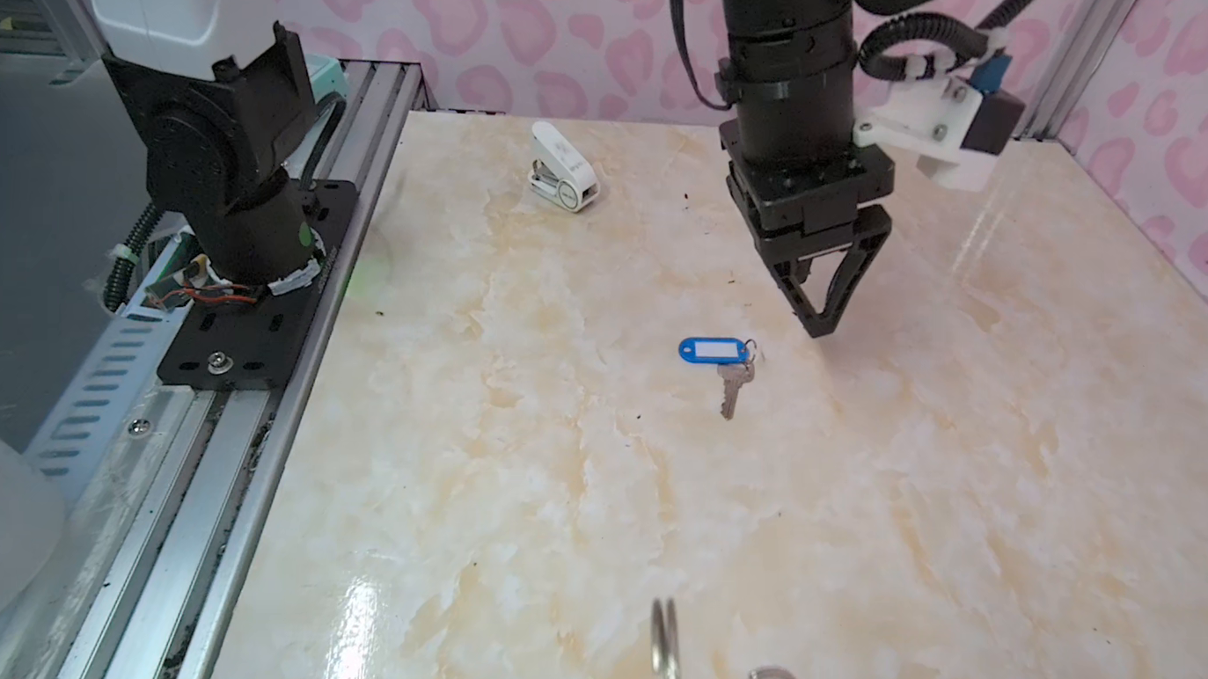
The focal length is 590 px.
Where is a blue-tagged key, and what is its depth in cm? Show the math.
Pixel: (705, 349)
Edge pixels: (679, 350), (749, 350)
Apparent size = 749 - 679 = 70 px
Real size ≈ 4.9 cm
Depth = focal length · real size / apparent size = 590 · 4.9 / 70 = 41.3 cm
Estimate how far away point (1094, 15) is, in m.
0.63
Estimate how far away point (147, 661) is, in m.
0.27
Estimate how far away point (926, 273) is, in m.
0.50
